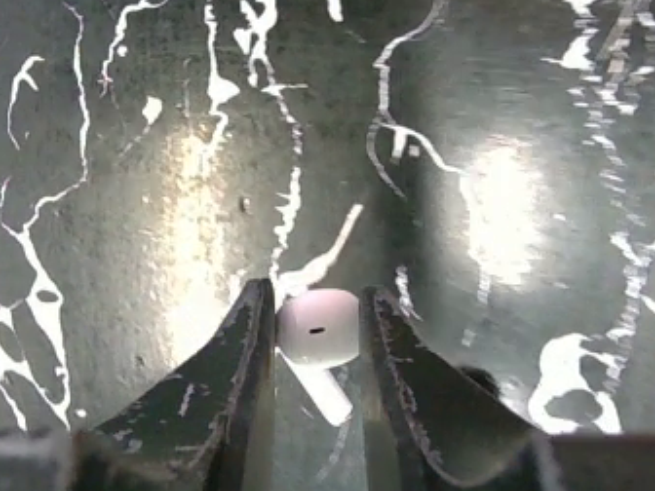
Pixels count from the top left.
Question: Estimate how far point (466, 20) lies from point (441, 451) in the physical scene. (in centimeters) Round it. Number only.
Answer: 16

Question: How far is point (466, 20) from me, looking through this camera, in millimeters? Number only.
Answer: 204

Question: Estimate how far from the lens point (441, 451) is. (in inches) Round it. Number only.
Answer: 3

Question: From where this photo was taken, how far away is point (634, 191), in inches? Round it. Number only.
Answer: 8

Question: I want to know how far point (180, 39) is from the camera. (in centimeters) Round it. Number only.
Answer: 21

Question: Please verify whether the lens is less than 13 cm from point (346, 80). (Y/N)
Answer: N

